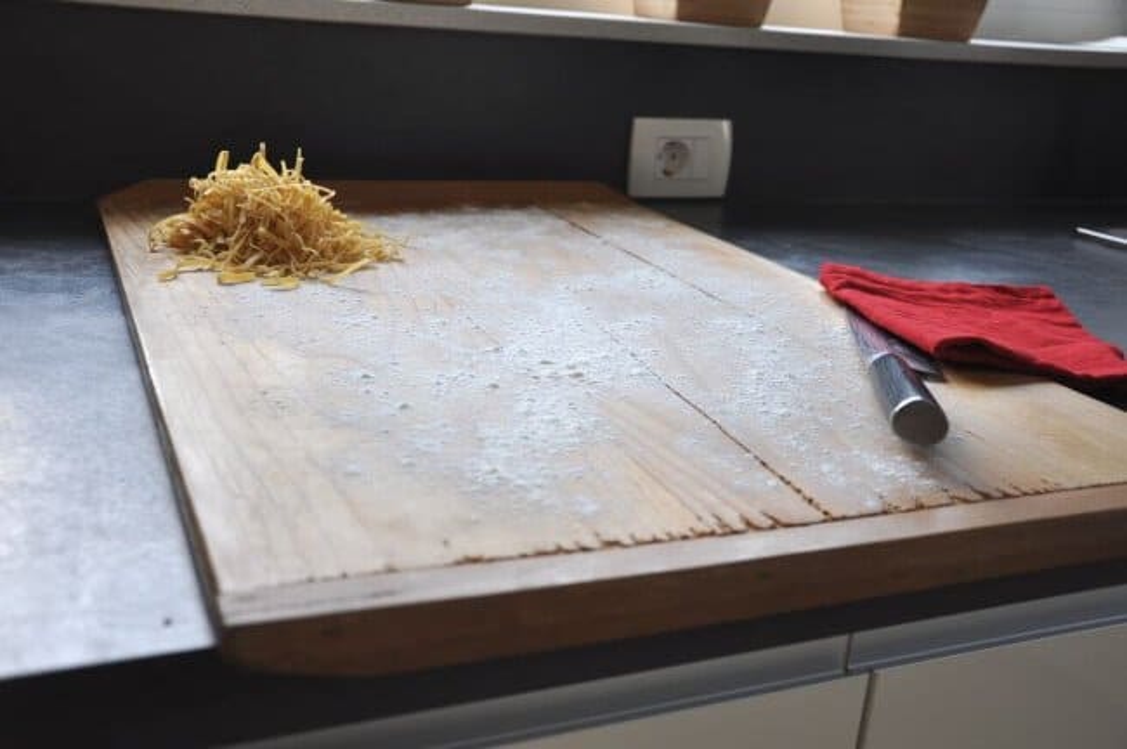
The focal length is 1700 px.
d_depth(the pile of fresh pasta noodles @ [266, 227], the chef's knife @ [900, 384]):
25.8 cm
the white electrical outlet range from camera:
181.8 cm
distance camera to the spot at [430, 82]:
168.0 cm
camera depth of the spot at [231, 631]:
82.7 cm
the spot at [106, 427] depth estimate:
101.9 cm
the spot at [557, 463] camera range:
98.1 cm
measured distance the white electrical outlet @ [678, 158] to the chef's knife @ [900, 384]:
78.4 cm
